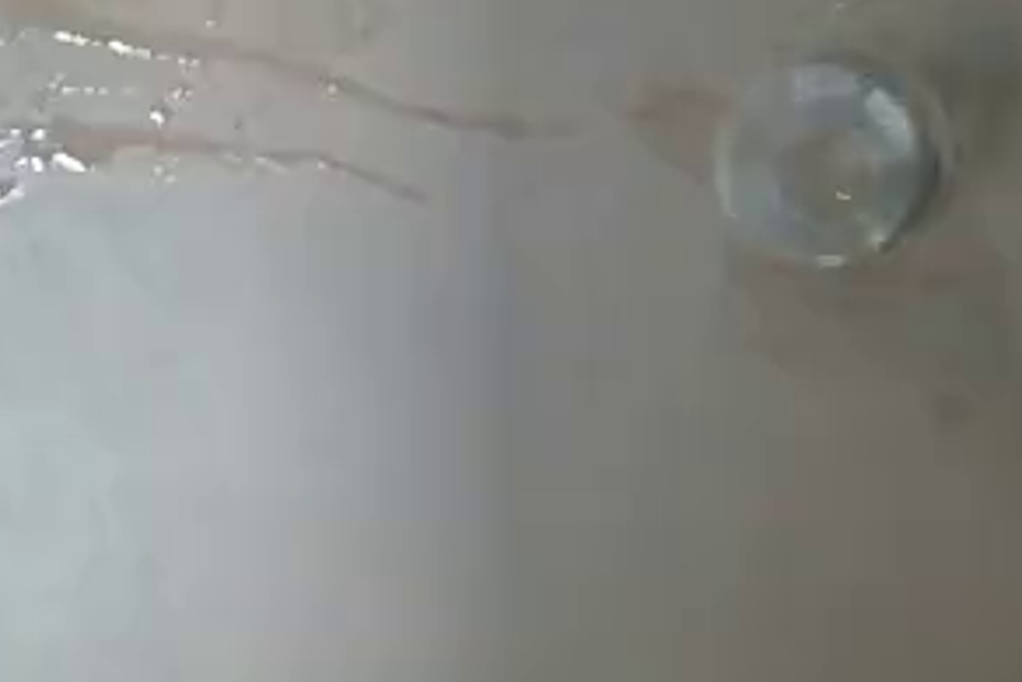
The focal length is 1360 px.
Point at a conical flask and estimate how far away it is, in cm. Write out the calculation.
Position in the image: (827, 155)
Edge pixels: (712, 160), (946, 160)
Size in pixels = 946 − 712 = 234 px
Physical size ≈ 9.9 cm
Distance = focal length × physical size / size in pixels = 1360 × 9.9 / 234 = 57.5 cm
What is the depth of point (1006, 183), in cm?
57.3
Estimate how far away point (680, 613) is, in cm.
60.8
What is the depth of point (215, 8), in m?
0.58
